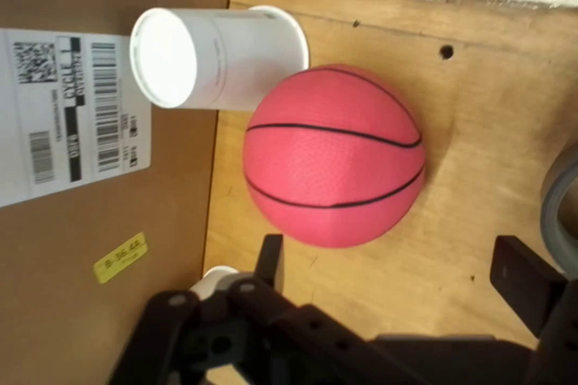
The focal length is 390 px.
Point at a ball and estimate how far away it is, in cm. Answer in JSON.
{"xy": [333, 153], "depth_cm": 21.0}
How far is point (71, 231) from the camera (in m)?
0.281
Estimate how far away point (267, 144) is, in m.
0.223
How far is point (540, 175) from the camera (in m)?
0.255
